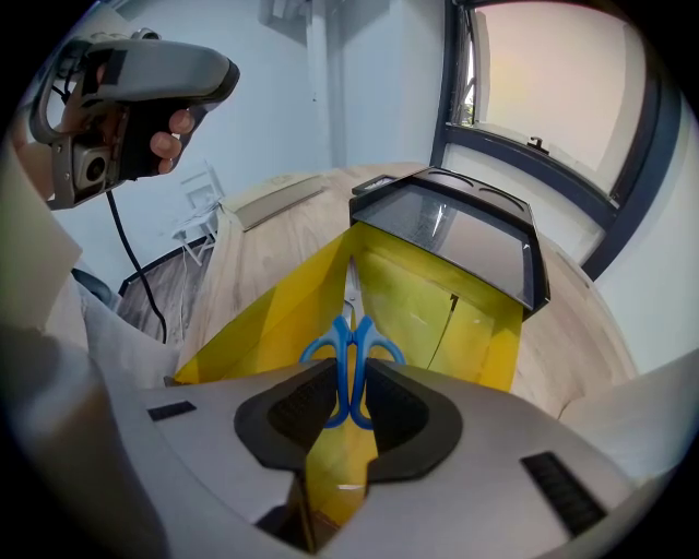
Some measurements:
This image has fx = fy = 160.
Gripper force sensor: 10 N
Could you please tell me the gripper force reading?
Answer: 10 N.
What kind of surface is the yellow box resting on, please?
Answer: A light wood-look tabletop.
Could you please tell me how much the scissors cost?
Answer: Sorry, the photo can't show that.
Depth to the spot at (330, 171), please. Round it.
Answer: around 50 centimetres
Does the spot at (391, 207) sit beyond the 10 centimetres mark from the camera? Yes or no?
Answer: yes
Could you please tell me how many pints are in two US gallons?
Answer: 16 US pints.
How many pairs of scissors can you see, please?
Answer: One pair.
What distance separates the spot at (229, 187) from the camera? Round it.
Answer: around 120 centimetres
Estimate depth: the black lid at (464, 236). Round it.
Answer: around 16 centimetres
